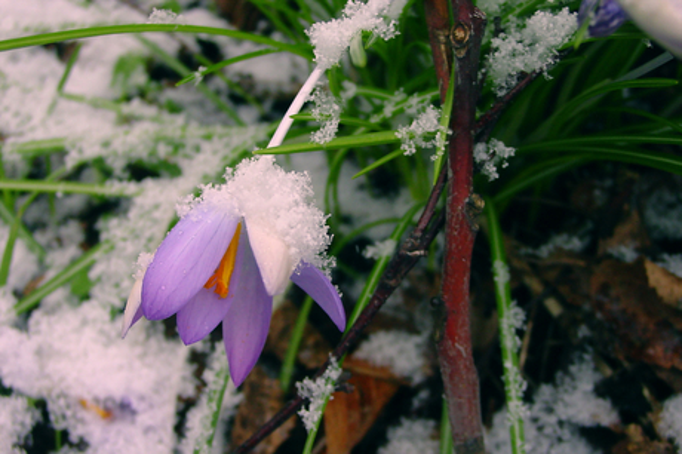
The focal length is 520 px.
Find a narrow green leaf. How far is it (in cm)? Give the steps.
Position in the image: (337, 143)
Opposite edges: (254, 153), (396, 137)
Apparent span = √((396 − 254)² + (153 − 137)²) = 143 px
Actual span ≈ 2.9 cm
Distance from the camera = focal length × actual span ÷ apparent span = 520 × 2.9 ÷ 143 = 10.5 cm
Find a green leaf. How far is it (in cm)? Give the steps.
Position in the image: (226, 64)
Opposite edges: (175, 85), (279, 49)
Apparent span = √((279 − 175)² + (85 − 49)²) = 110 px
Actual span ≈ 2.6 cm
Distance from the camera = focal length × actual span ÷ apparent span = 520 × 2.6 ÷ 110 = 12.3 cm
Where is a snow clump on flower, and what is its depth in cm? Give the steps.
Position in the image: (273, 206)
Opposite edges: (226, 178), (329, 239)
Apparent span = √((329 − 226)² + (239 − 178)²) = 120 px
Actual span ≈ 2.3 cm
Distance from the camera = focal length × actual span ÷ apparent span = 520 × 2.3 ÷ 120 = 10.0 cm
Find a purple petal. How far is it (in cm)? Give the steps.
Position in the image: (246, 316)
Opposite edges: (239, 385), (246, 235)
Apparent span = √((246 − 239)² + (385 − 235)²) = 150 px
Actual span ≈ 3.2 cm
Distance from the camera = focal length × actual span ÷ apparent span = 520 × 3.2 ÷ 150 = 11.1 cm
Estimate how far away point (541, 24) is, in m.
0.11
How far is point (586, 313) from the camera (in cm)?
15.1
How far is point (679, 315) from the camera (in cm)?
14.1
